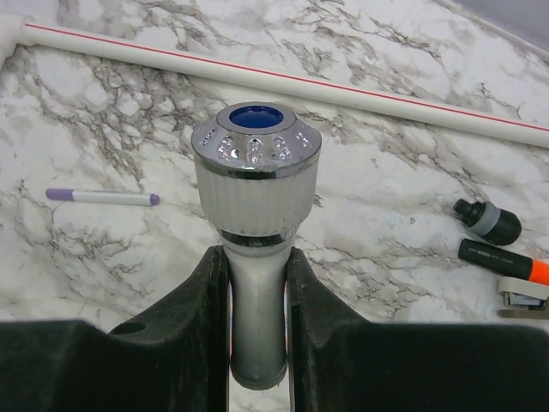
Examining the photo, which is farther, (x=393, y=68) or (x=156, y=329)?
(x=393, y=68)

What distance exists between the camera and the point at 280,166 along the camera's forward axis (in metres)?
0.095

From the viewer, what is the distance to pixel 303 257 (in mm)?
130

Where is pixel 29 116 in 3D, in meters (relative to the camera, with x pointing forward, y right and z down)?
(0.436, -0.289, -0.106)

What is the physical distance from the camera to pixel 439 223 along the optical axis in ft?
1.374

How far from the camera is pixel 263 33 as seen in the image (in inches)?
18.66

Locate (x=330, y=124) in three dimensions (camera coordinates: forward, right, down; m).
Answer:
(0.445, 0.067, -0.097)

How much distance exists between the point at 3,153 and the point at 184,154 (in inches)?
8.23

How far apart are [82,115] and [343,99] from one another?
1.015 ft

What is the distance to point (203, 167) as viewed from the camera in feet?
0.330

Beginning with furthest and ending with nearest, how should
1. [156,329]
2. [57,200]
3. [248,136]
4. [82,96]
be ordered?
[82,96] → [57,200] → [248,136] → [156,329]

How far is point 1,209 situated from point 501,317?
0.558 meters

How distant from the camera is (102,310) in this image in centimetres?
38.5

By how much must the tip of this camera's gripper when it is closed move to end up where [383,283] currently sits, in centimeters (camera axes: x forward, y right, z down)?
(25.1, 12.3, 6.4)

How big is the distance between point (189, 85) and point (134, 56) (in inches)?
2.87

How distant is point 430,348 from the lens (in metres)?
0.032

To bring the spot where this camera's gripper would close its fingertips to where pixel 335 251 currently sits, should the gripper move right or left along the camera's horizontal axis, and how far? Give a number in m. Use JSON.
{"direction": "right", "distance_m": 0.073}

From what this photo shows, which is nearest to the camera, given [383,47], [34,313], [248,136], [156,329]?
[156,329]

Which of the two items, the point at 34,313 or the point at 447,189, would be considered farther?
the point at 447,189

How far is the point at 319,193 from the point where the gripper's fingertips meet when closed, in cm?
28.2

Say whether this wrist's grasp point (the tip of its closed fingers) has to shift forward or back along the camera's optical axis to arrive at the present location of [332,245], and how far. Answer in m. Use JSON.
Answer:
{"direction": "forward", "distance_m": 0.260}

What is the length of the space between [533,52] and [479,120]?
14.7cm

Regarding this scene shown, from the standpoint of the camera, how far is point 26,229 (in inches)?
15.86

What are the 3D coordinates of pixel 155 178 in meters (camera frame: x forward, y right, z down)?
(0.422, -0.135, -0.031)

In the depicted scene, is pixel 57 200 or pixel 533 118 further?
pixel 533 118

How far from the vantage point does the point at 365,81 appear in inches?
18.16

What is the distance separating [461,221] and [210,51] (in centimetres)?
36.4
